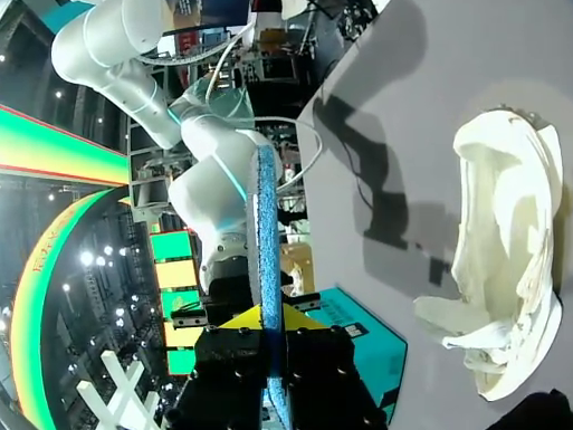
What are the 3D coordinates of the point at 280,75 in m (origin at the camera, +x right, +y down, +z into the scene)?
(-0.061, -1.614, 2.398)

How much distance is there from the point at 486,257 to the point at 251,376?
0.229 meters

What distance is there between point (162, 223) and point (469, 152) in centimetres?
747.0

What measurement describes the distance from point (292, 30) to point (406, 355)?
364.5 centimetres

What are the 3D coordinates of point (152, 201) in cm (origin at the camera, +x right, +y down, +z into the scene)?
(-130.3, -13.5, 204.2)

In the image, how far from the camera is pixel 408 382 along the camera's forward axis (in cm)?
34.2

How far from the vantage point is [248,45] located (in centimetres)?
234.1

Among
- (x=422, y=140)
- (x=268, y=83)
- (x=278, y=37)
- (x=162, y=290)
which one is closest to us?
(x=422, y=140)

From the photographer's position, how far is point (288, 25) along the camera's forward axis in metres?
2.693

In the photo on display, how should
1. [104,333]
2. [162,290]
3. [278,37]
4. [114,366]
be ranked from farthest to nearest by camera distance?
[162,290], [104,333], [114,366], [278,37]

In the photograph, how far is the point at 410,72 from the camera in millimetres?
275

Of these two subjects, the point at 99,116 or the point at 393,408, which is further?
the point at 99,116

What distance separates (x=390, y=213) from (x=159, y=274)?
7.576 m

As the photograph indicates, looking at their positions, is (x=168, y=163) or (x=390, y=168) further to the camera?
(x=168, y=163)

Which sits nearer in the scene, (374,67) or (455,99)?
(455,99)

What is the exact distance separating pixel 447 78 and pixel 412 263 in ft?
0.959

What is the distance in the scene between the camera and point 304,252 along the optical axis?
3345 mm

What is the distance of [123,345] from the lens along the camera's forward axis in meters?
4.551

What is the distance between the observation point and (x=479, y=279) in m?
0.159

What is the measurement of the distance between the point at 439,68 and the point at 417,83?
0.171 ft

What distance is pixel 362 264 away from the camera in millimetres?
540

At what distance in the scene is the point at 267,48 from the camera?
2.362 m

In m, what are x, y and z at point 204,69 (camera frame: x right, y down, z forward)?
(-0.936, -1.685, 2.249)
